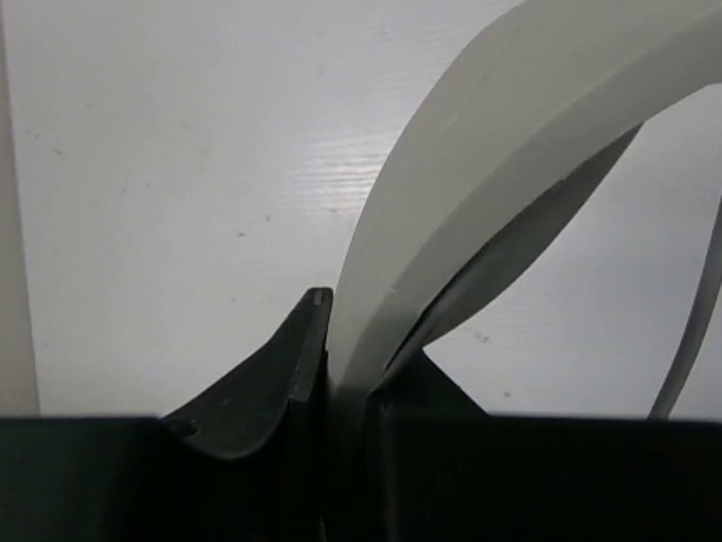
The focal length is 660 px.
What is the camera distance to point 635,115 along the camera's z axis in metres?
0.066

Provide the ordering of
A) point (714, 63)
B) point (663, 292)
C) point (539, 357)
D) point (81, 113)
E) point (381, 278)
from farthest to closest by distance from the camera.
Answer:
point (81, 113)
point (539, 357)
point (663, 292)
point (381, 278)
point (714, 63)

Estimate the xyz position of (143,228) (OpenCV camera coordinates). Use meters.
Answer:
(-0.170, -0.034, 0.523)

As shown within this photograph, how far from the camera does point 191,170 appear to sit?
50.2 centimetres

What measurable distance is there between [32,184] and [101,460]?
1.942 feet

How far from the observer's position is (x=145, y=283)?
0.528 m

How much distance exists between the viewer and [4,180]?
55.6 centimetres

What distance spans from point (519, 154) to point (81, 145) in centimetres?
53.3

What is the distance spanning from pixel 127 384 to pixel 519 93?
1.730 feet

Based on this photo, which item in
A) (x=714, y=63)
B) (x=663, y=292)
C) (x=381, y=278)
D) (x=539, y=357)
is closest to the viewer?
(x=714, y=63)

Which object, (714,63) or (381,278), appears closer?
(714,63)

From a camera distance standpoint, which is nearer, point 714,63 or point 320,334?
point 714,63

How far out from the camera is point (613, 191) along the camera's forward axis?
39.8 cm

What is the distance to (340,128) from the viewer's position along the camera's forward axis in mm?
456

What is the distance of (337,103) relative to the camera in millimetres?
454

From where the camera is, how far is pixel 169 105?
50.2 cm

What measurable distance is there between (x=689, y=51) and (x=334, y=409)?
63 mm

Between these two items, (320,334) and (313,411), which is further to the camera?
(320,334)

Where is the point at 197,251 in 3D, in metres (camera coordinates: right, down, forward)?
(-0.124, -0.015, 0.508)

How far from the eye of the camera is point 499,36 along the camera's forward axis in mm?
84

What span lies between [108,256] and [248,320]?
0.135 metres

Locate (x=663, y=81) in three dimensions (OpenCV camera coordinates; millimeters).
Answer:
(30, -19, 64)

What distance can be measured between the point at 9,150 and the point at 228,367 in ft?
0.877
